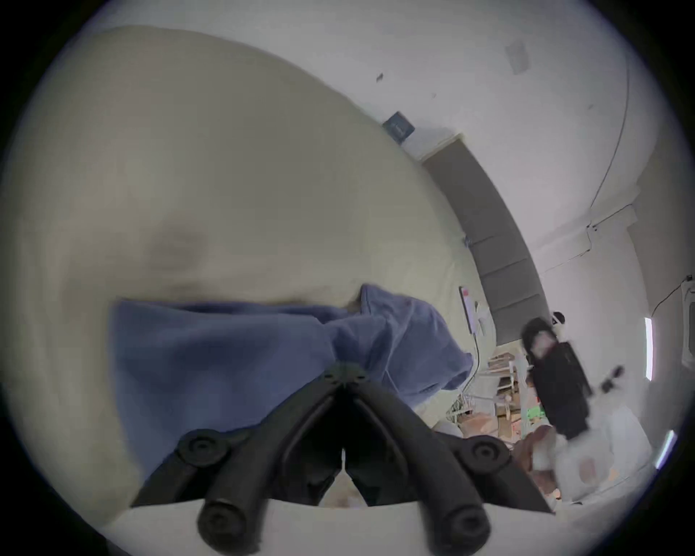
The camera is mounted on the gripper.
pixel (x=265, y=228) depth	0.185 metres.
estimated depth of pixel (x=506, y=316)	0.714 metres.
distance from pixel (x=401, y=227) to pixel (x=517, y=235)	0.722 metres.
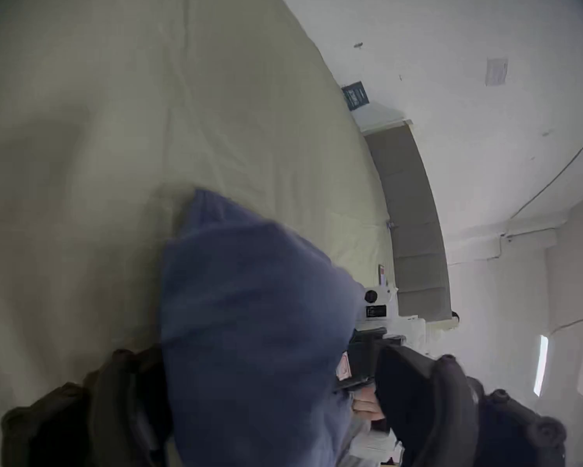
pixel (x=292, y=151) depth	0.231 metres.
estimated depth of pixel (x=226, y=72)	0.146 metres.
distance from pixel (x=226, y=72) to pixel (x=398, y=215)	1.078 metres.
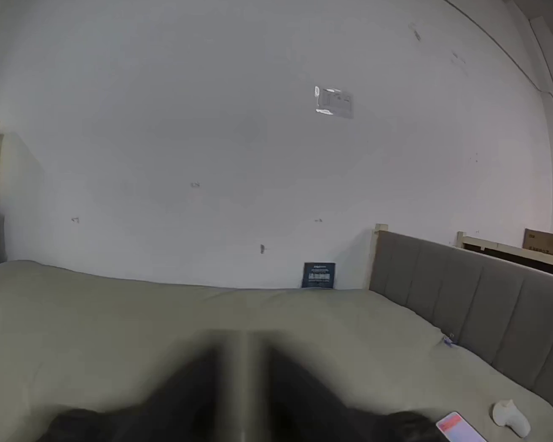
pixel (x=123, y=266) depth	0.992 metres.
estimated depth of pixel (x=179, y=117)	1.000 metres.
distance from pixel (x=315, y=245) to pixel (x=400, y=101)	1.022 metres.
